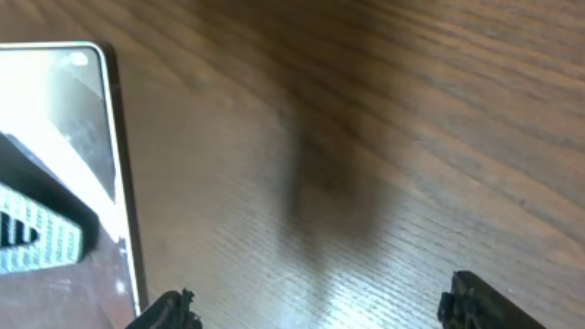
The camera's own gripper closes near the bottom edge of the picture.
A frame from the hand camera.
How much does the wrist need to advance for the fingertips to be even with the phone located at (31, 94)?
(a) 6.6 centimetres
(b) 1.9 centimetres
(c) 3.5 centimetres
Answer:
(a)
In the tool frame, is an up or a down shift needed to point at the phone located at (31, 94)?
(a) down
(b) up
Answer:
(b)
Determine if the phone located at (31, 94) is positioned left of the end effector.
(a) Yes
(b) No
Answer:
(a)
